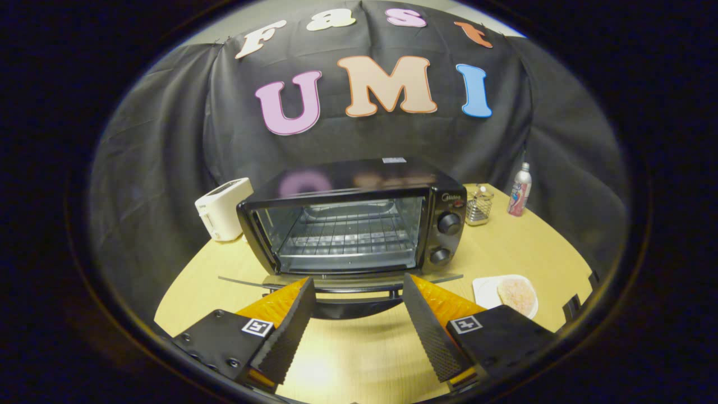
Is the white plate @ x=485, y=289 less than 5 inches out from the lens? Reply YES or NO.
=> NO
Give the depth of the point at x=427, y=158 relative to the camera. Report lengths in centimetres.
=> Roughly 68.1 centimetres from the viewpoint.
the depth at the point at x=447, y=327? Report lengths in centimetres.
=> Maybe 6.3 centimetres.
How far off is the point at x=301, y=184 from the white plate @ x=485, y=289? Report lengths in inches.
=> ~14.5 inches
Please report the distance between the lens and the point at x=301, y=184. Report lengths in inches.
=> Maybe 10.3 inches.
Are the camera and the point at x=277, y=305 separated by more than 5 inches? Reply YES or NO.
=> NO
